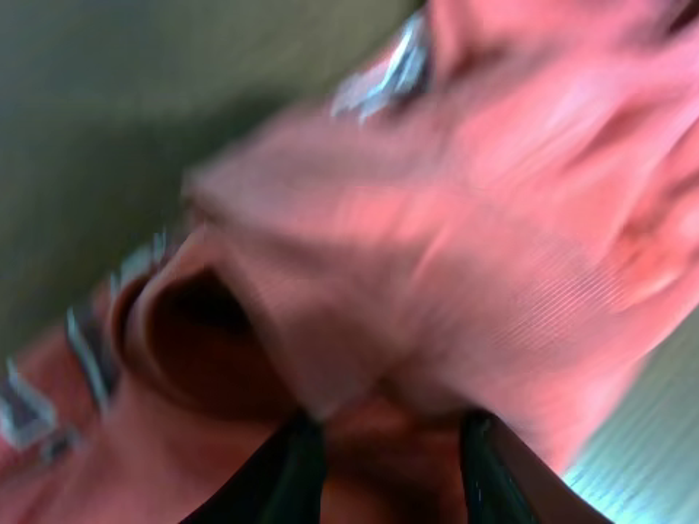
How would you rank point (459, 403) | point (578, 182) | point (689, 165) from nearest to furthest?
point (459, 403) < point (578, 182) < point (689, 165)

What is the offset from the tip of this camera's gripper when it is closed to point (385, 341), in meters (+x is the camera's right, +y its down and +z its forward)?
(0.001, -0.013, 0.029)

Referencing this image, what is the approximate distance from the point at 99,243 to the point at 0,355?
49 mm

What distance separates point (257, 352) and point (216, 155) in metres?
0.08

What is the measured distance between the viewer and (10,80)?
18.8 centimetres

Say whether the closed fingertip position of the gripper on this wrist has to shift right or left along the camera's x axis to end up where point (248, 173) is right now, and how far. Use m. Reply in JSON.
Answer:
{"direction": "left", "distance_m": 0.036}

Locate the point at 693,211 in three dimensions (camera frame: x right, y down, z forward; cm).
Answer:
(13.3, -2.0, 17.0)

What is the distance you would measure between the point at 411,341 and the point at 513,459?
5.6 centimetres

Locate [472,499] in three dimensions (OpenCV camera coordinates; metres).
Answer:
(0.023, 0.044, 0.086)

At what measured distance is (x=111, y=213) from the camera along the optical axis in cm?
18.2

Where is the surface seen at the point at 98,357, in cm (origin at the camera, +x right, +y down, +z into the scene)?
(-8.2, 3.1, 16.2)

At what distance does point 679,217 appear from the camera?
0.556 feet

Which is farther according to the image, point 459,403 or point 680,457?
point 680,457

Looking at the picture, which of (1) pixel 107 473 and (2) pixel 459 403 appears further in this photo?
(1) pixel 107 473

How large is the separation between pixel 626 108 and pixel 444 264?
0.09 m

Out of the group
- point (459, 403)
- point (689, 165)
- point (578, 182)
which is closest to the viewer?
point (459, 403)

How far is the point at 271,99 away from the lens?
0.626ft

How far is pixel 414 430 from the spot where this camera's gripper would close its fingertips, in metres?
0.03

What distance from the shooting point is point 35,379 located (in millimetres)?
164

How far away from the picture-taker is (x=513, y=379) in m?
0.13

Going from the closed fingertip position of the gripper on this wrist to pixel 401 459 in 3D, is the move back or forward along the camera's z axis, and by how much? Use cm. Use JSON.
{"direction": "forward", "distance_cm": 3.4}

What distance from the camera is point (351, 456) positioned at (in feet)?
0.43

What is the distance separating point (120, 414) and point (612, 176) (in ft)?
0.58

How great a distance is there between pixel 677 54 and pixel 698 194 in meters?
0.05

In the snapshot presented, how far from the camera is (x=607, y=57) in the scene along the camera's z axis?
5.79 inches

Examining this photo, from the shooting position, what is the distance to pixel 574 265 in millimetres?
146
